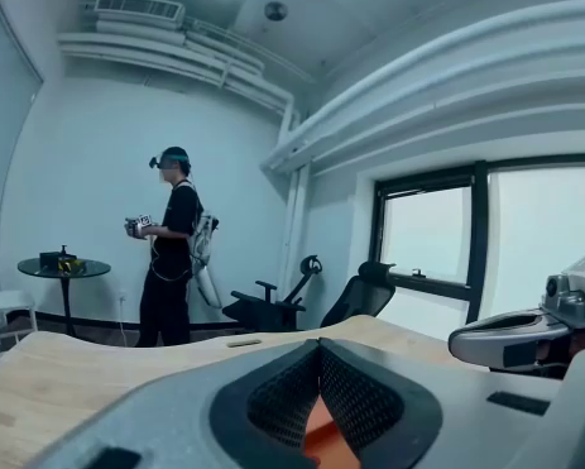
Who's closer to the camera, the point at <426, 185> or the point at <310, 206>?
the point at <426, 185>
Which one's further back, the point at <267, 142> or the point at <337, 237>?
the point at <267, 142>
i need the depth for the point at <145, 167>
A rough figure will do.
about 159 centimeters
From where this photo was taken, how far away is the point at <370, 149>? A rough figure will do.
about 149 centimeters
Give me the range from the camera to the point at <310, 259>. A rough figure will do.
about 156 centimeters
